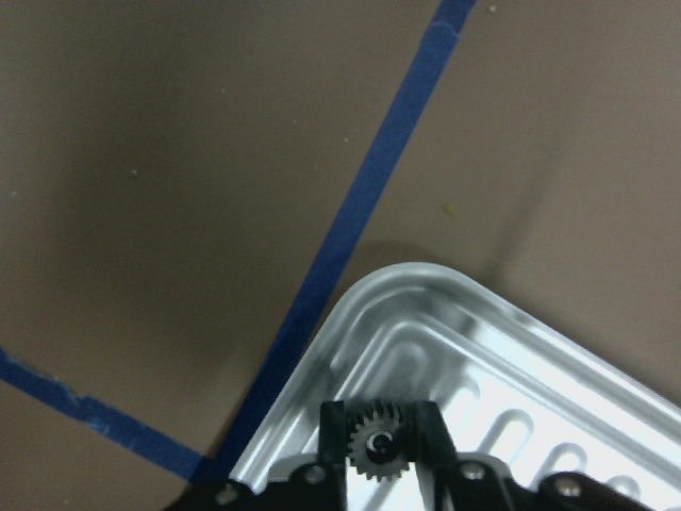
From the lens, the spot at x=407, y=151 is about 0.170 m away.
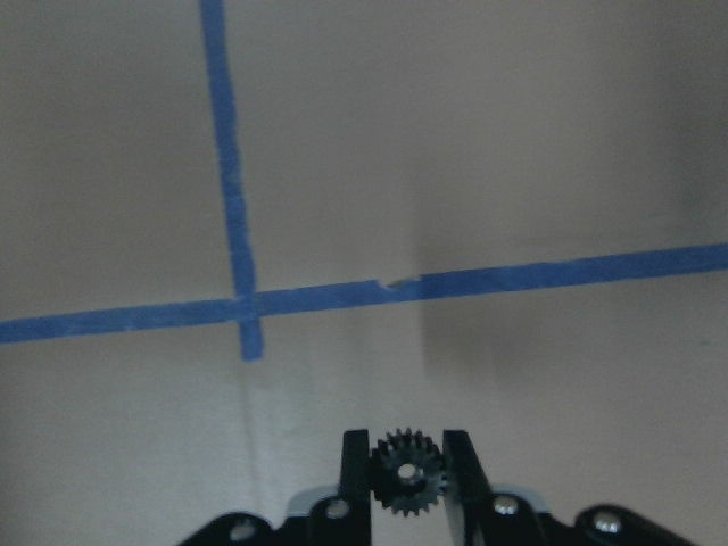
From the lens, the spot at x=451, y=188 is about 0.207 m away.
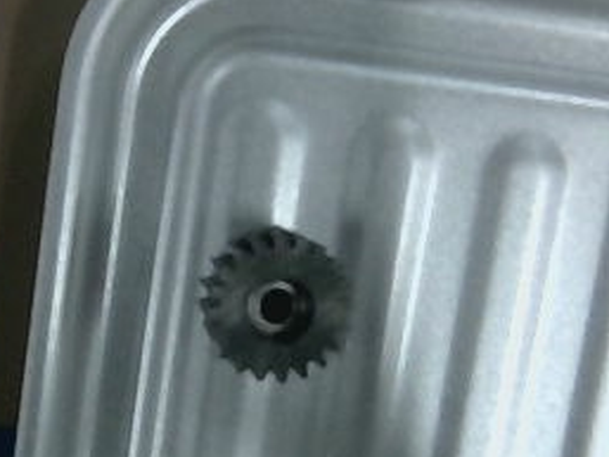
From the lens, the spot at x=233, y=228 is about 0.177 m away.
